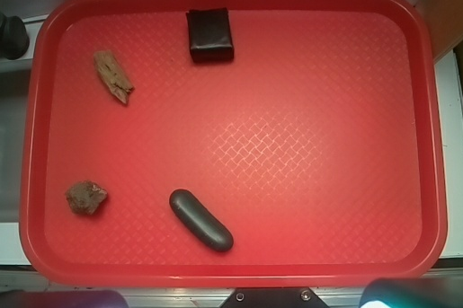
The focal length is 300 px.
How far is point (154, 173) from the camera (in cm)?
29.8
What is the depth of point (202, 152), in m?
0.299
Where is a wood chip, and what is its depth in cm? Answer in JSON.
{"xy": [113, 74], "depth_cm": 30.1}
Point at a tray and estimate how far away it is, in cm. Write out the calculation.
Location: (233, 270)
Edge pixels: (25, 137), (440, 137)
Size in pixels = 440 - 25 = 415 px
Physical size ~ 41.8 cm
Distance from the camera = focal length * physical size / size in pixels = 300 * 41.8 / 415 = 30.2 cm
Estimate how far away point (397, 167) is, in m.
0.294
